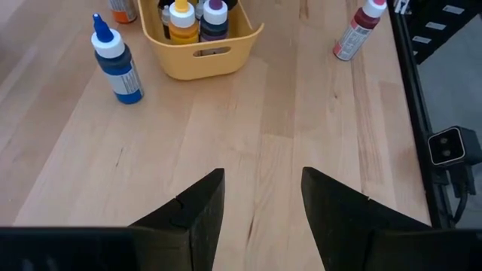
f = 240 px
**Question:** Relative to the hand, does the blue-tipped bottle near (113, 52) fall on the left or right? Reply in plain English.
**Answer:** Relative to my fingers, the blue-tipped bottle near (113, 52) is on my left.

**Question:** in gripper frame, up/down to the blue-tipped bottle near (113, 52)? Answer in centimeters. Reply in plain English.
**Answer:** The gripper's vertical error to the blue-tipped bottle near (113, 52), expressed in its own frame, is 5.4 cm up.

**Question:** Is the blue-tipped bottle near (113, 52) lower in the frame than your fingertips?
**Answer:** No.

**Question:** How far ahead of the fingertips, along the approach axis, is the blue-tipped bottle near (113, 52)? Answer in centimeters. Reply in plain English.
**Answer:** Counting only the direction the gripper points, the blue-tipped bottle near (113, 52) is ahead of the jaw tips by 15.9 cm.

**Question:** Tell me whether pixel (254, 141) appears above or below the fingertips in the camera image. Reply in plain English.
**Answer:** In the camera image, pixel (254, 141) is above the fingertips.

